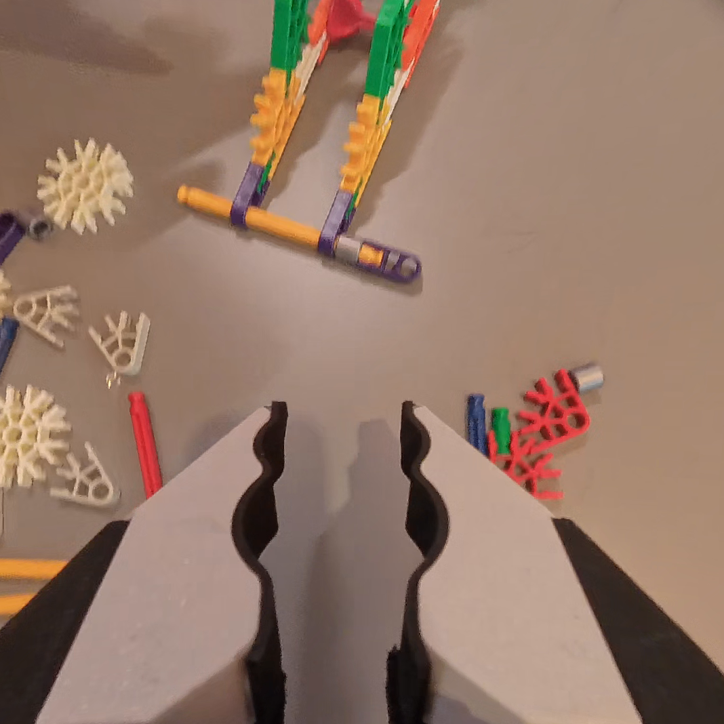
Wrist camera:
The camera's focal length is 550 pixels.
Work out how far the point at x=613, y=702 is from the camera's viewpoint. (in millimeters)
I'd say 60mm.
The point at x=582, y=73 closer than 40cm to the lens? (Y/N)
Y.
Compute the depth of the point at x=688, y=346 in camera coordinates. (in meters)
Estimated at 0.204m.
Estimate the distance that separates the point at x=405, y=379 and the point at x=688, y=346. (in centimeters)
The distance is about 10.1cm.
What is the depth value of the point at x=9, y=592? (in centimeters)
18.3cm from the camera.
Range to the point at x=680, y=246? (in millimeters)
I'd estimate 218mm.
